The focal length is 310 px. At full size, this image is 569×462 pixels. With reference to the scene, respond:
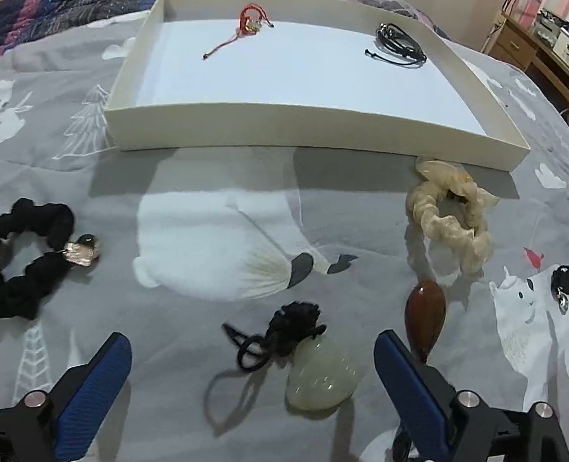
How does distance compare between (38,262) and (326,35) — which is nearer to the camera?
(38,262)

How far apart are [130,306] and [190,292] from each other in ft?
0.098

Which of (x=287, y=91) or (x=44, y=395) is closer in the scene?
(x=44, y=395)

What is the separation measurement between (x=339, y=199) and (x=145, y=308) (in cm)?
12.0

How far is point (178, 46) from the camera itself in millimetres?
242

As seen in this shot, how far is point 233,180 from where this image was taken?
17.2 centimetres

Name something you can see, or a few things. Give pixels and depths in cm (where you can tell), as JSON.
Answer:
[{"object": "small charm", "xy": [248, 26], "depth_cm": 26.5}, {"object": "flower bow", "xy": [452, 217], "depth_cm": 15.2}, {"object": "coiled black cord bracelet", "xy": [399, 42]}, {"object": "metallic charm", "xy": [80, 251], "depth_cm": 12.6}, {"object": "shallow white cardboard tray", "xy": [317, 129], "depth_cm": 17.9}, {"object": "black knotted cord", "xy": [294, 325]}]

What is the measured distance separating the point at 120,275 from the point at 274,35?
272 mm

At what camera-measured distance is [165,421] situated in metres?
0.106

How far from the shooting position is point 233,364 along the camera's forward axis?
12.4 centimetres

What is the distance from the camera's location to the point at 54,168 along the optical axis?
0.157m

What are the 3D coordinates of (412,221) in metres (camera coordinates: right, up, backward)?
(0.079, 0.007, -0.180)

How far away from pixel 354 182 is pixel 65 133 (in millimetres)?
201

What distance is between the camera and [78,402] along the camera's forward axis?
61mm

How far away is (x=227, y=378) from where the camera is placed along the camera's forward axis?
0.121m

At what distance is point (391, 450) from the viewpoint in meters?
0.113

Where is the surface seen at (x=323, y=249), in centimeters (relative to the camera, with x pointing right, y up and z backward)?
(2.0, -1.0, -15.9)
